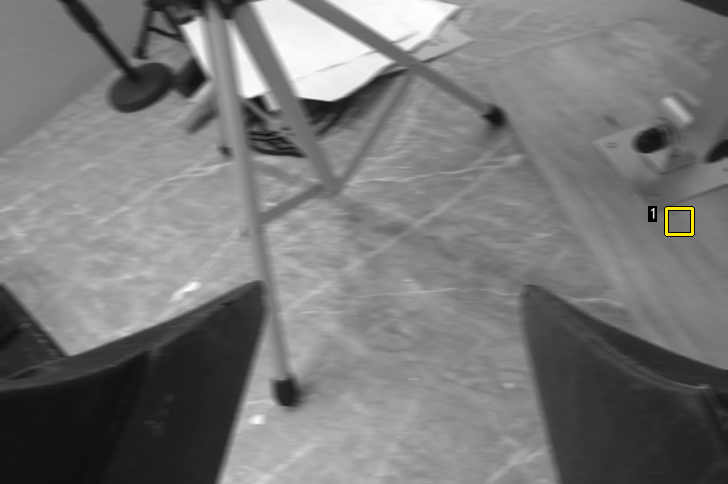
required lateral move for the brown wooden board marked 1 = right
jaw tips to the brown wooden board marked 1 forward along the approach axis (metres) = 0.182
